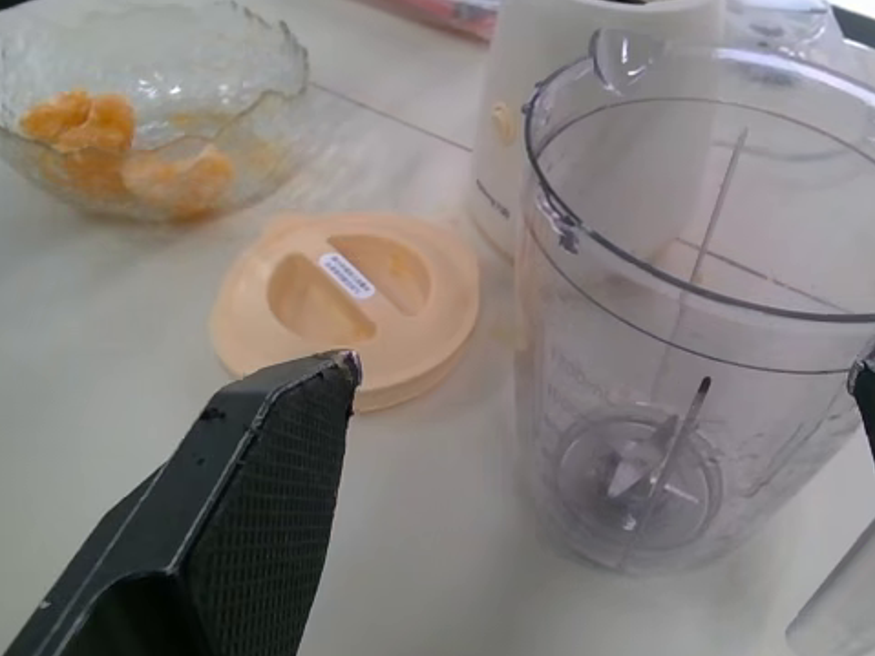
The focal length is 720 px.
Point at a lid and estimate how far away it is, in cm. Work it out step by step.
Location: (379, 285)
Endpoints: (230, 269), (467, 337)
Size in the image = √((467 - 230)² + (337 - 269)²) = 247 px
Physical size ≈ 12.1 cm
Depth = focal length × physical size / size in the image = 720 × 12.1 / 247 = 35.3 cm
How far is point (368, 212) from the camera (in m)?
0.393
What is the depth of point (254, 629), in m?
0.067
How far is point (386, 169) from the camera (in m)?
0.457
